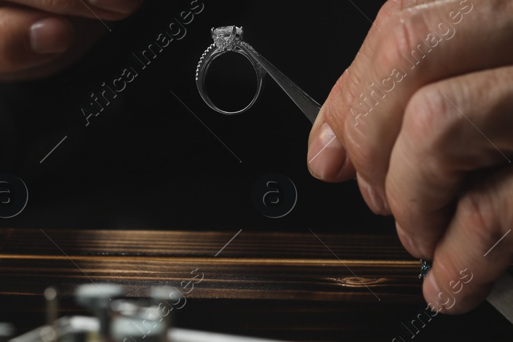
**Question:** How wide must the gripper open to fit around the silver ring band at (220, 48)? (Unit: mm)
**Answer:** ~20 millimeters

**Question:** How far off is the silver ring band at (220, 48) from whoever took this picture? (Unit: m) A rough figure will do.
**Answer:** ~0.41 meters

